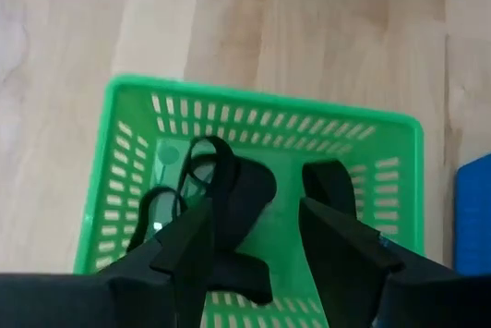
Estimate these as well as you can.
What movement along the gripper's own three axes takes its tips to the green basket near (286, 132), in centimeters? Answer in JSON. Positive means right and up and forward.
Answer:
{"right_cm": 2.1, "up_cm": 1.5, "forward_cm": 6.6}
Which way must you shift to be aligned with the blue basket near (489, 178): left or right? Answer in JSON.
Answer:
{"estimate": "right"}
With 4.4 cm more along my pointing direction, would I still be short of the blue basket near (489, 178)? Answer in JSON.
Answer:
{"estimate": true}
